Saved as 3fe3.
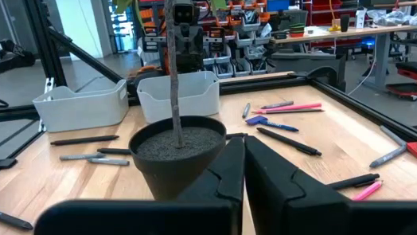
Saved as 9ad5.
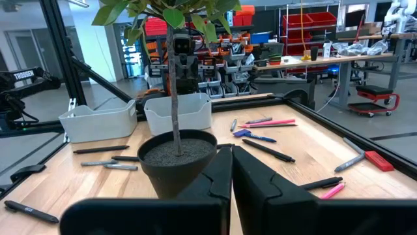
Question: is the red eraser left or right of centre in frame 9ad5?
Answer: Right.

